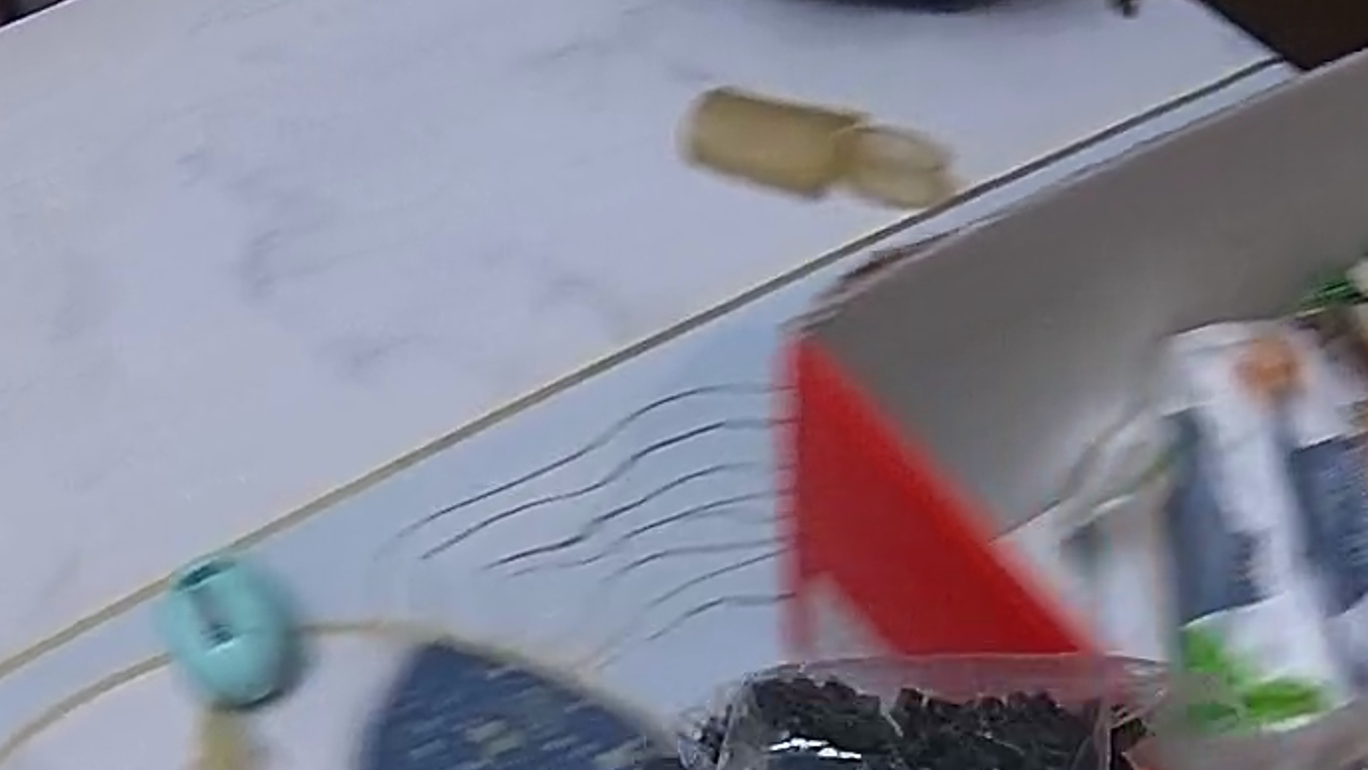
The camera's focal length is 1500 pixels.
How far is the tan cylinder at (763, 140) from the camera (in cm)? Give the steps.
True size: about 5.1 cm
Edge pixels: (687, 125), (845, 157)
Apparent size = sqrt((845 - 687)^2 + (157 - 125)^2) = 161 px
Distance = focal length * true size / apparent size = 1500 * 5.1 / 161 = 47.5 cm
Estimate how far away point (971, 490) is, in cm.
35.3
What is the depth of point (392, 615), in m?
0.354
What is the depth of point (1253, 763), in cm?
28.9
